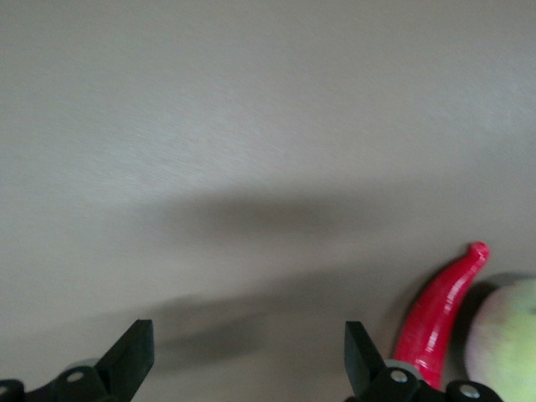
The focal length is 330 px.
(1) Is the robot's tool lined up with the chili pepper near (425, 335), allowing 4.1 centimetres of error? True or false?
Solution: False
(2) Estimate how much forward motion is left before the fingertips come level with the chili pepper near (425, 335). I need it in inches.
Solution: 0.5 inches
